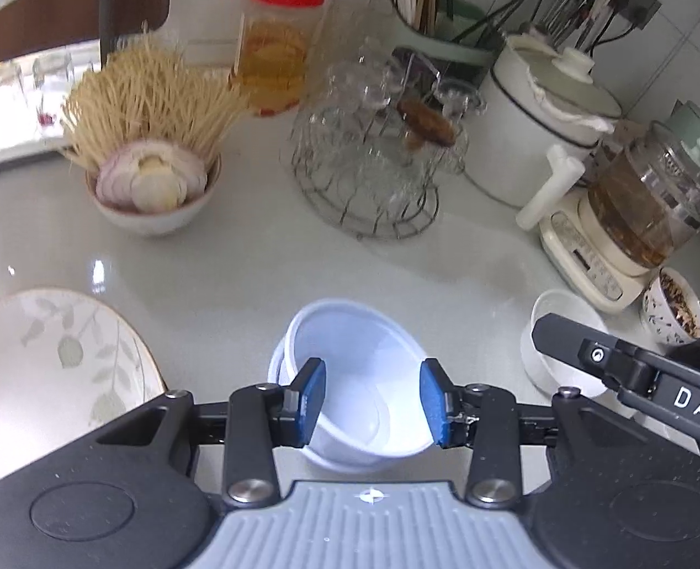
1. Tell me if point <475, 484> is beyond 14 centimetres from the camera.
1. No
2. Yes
1
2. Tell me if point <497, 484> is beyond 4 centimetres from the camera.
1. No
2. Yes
2
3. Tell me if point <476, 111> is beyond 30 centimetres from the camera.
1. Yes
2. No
1
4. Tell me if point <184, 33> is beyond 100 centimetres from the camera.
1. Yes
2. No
2
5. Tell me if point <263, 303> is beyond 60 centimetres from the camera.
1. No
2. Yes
1
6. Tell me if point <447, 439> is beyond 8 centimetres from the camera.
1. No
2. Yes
2
